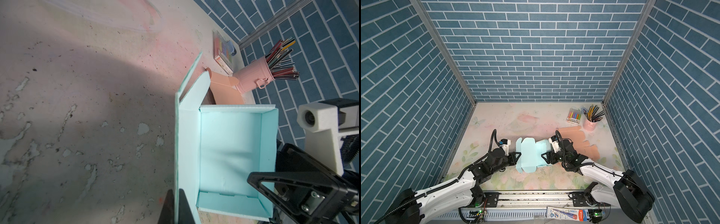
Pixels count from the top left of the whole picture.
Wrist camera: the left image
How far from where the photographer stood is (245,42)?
29.05 inches

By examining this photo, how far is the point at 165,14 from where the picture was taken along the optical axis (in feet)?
1.07

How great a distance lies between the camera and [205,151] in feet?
0.76

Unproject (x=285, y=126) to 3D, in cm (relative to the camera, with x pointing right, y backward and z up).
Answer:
(52.6, -59.5, -1.8)

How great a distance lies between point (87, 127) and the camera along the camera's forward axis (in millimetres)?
155

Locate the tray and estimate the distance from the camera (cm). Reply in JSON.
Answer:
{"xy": [229, 155], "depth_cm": 22.1}

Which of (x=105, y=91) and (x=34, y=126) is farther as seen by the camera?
(x=105, y=91)

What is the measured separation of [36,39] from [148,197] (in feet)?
0.75

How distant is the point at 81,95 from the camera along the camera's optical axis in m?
0.16

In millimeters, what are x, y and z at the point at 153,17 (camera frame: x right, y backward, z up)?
(-50, -291, 227)

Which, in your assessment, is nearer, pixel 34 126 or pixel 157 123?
pixel 34 126

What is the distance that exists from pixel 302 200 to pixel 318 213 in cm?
1.7

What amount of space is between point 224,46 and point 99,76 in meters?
0.50

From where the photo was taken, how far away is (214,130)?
0.23 metres

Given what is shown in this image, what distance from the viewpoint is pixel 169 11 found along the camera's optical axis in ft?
1.12

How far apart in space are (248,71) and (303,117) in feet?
1.15

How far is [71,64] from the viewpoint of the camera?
16.1 centimetres

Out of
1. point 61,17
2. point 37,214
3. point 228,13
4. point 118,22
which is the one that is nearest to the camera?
point 37,214
